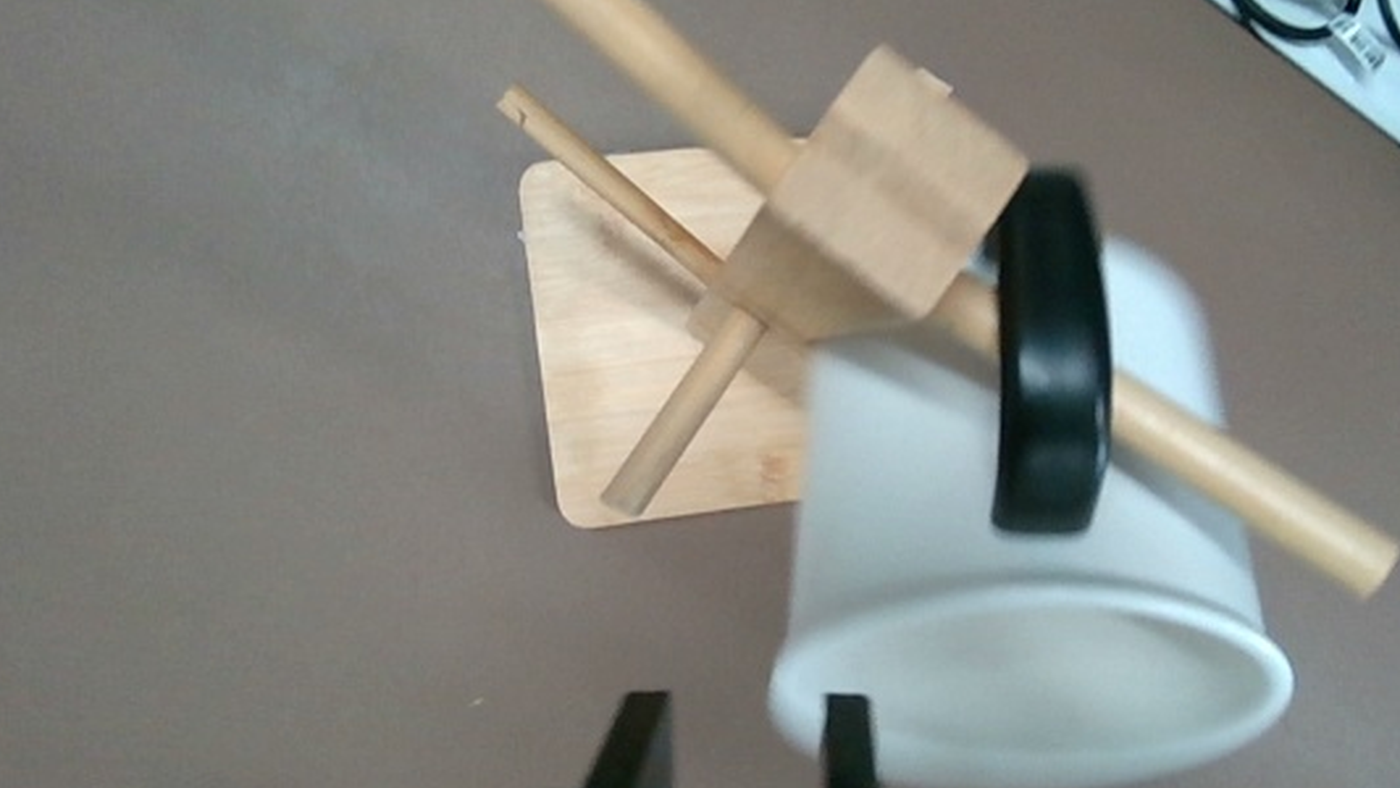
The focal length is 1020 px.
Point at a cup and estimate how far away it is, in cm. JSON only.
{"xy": [1104, 655], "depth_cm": 19.3}
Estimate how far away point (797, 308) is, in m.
0.19
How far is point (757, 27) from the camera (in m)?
0.47
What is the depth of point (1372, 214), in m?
0.51
